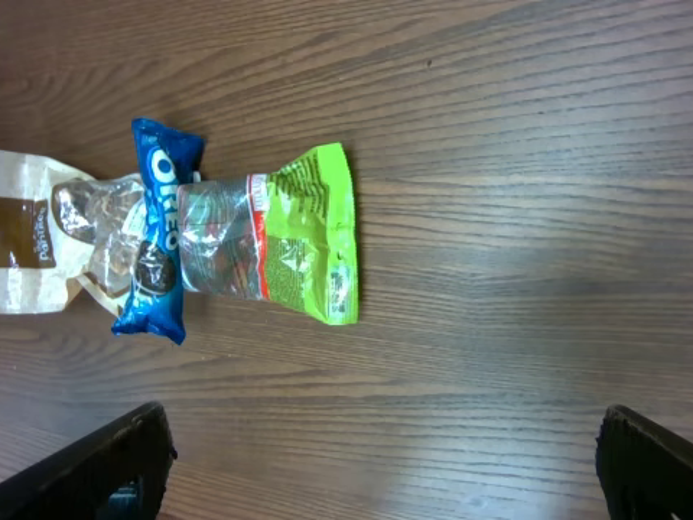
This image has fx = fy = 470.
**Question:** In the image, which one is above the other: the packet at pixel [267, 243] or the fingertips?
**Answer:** the packet at pixel [267, 243]

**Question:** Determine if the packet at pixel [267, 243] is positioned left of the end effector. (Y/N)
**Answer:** Y

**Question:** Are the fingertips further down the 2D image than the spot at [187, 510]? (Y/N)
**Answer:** N

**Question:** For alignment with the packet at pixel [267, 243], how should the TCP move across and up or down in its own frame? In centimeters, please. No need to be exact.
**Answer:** 9cm to the left and 7cm down

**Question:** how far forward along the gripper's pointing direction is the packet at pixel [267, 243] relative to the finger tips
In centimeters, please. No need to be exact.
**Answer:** 27cm

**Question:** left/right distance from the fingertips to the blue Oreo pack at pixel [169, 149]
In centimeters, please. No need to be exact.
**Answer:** 19cm to the left

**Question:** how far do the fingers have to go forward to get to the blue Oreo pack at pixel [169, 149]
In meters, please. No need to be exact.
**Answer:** 0.33m

